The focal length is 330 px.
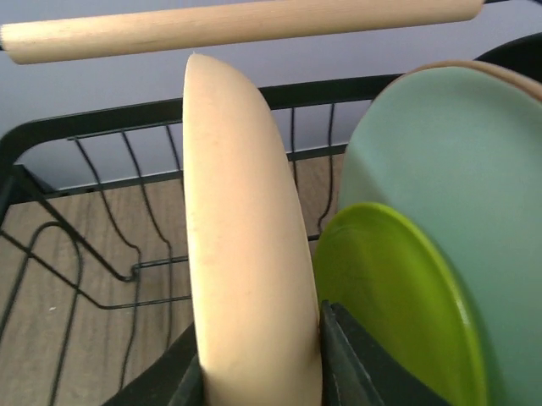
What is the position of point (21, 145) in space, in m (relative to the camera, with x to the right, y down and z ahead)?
(-0.138, -0.032, 0.182)

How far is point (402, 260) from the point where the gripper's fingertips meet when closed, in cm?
9.0

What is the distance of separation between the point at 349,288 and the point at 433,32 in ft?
1.07

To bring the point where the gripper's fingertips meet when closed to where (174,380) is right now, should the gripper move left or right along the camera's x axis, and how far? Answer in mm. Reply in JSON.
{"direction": "left", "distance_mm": 18}

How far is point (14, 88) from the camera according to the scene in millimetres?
330

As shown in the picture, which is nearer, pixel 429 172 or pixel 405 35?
pixel 429 172

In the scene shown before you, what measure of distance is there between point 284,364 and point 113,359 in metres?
0.24

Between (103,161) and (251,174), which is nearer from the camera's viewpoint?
(251,174)

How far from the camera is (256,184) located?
0.266 feet

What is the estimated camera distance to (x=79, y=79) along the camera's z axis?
1.100ft

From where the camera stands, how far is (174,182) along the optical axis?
368 millimetres

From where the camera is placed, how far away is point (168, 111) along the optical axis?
0.626 feet

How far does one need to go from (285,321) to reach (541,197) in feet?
0.33

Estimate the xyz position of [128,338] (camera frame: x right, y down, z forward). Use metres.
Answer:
(-0.112, 0.108, 0.261)

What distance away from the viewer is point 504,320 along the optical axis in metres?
0.12

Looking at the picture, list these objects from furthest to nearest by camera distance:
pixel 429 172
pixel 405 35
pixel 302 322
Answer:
pixel 405 35 → pixel 429 172 → pixel 302 322

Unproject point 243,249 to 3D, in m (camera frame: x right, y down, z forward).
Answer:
(-0.006, 0.010, 0.072)

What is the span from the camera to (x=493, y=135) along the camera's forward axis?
0.12 metres

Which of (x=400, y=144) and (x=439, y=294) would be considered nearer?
(x=439, y=294)

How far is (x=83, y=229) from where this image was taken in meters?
0.33

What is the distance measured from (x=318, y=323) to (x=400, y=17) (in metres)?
0.17

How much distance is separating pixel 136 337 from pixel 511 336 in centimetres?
24.7

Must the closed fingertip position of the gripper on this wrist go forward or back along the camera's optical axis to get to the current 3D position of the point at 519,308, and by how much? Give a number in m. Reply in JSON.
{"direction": "forward", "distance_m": 0.023}

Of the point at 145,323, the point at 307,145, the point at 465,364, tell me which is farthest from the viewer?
the point at 307,145

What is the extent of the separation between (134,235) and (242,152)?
274mm

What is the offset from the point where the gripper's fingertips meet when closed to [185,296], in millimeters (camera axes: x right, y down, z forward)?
(-72, 45, 185)

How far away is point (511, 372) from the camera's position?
118mm
